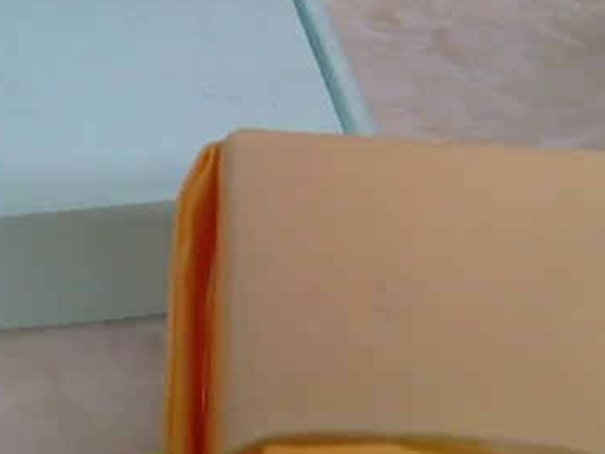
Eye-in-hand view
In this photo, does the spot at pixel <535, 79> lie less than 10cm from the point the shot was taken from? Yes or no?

No.

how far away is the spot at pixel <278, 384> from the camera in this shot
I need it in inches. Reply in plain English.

From where the picture was taken, the spot at pixel <278, 384> is about 2.0in away.

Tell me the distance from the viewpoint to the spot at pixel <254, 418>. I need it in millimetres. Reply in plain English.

Measured from the camera, the spot at pixel <254, 418> is 49mm away.

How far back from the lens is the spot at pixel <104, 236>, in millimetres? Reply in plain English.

The spot at pixel <104, 236> has a depth from the camera of 138mm.

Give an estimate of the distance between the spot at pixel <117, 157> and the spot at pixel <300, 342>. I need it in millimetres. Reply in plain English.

The 3D distance between the spot at pixel <117, 157> and the spot at pixel <300, 342> comes to 100mm.

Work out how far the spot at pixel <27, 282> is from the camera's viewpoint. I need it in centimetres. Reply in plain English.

The spot at pixel <27, 282> lies at roughly 14.2cm from the camera.

